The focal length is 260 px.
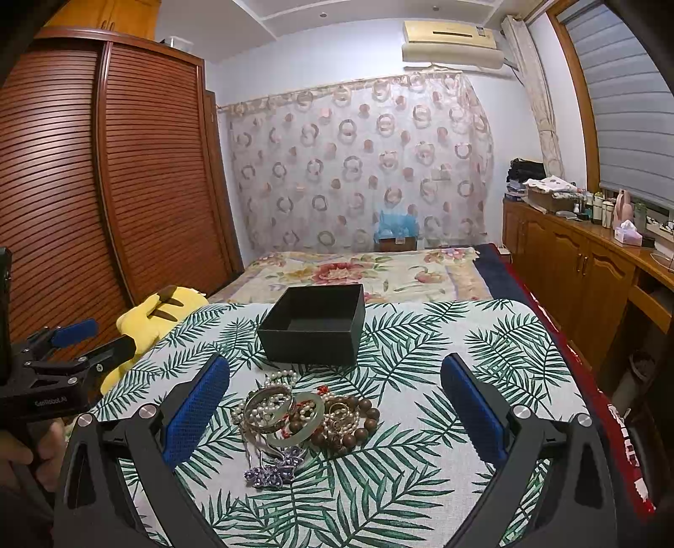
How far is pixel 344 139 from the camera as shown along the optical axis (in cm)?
191.8

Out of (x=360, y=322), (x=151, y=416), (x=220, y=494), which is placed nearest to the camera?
(x=151, y=416)

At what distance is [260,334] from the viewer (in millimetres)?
330

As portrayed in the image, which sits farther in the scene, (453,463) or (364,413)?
(364,413)

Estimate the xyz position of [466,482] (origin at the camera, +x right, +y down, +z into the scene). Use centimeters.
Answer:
(11.4, 17.1, 15.4)

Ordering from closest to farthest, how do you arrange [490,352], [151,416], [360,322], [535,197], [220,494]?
1. [151,416]
2. [220,494]
3. [490,352]
4. [360,322]
5. [535,197]

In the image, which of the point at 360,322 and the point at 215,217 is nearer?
the point at 360,322

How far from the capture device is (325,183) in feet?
6.882

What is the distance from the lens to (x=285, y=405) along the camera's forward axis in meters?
0.259

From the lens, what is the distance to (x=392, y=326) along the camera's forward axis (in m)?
0.391

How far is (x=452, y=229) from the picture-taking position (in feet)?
6.640

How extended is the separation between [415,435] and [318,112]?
2.294 metres

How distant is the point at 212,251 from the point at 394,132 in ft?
5.421

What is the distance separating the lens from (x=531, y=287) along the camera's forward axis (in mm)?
1488

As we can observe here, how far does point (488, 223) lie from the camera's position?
195.0 cm

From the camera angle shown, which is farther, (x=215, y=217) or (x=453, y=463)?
(x=215, y=217)

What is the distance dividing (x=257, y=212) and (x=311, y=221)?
0.533 meters

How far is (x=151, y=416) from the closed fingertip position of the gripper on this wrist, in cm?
9.2

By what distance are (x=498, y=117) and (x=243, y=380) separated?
97.19 inches

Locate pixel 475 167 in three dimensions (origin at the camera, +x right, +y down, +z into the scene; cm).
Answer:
(115.6, -96.3, 176.1)

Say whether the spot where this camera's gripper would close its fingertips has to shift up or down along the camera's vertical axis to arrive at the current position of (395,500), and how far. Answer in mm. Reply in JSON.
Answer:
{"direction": "down", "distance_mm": 144}

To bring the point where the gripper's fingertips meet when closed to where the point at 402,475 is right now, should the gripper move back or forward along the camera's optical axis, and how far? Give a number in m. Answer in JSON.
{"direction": "forward", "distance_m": 0.049}

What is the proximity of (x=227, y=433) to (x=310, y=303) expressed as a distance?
25.1 cm

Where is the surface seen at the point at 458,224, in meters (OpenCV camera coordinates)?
(1.045, -0.512, 1.987)

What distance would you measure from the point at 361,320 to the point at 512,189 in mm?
2121

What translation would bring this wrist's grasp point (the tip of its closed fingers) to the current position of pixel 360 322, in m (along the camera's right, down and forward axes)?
(0.035, 0.018, 0.242)

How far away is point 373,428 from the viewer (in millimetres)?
227
